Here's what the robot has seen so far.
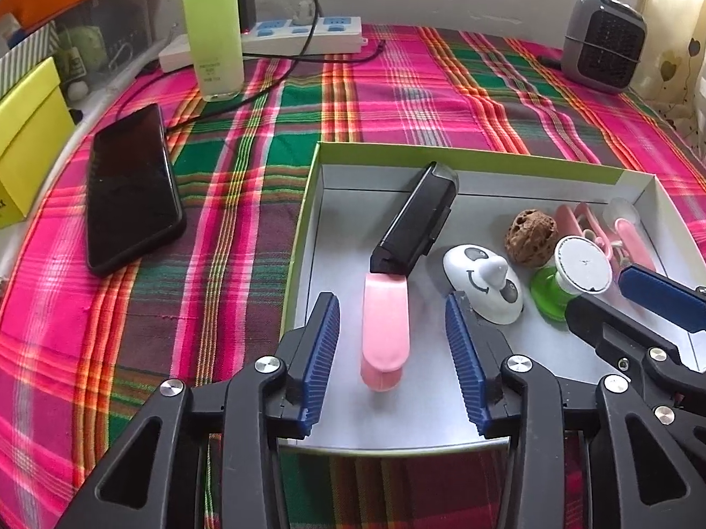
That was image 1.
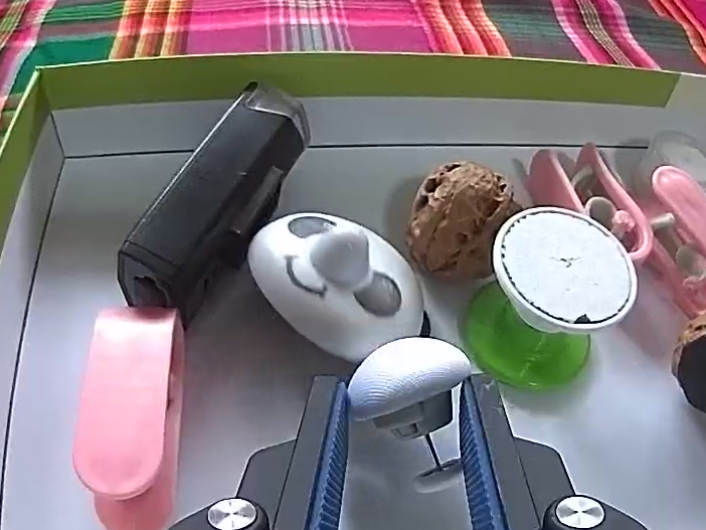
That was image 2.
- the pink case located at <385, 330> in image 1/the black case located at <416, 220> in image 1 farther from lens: The black case.
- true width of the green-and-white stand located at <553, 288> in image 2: 3 cm.
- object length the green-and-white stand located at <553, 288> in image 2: 4 cm.
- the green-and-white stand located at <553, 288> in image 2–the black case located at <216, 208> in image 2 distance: 8 cm.
